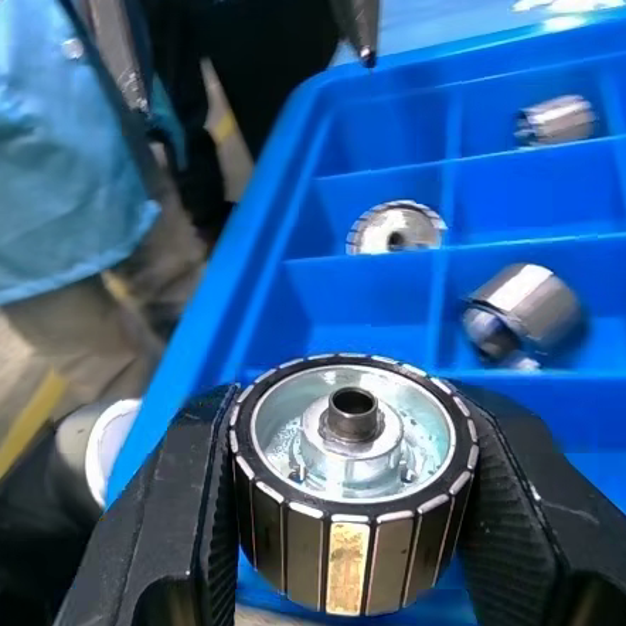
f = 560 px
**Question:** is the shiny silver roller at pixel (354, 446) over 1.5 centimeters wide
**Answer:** Yes

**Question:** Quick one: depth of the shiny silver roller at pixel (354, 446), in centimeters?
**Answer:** 7.5

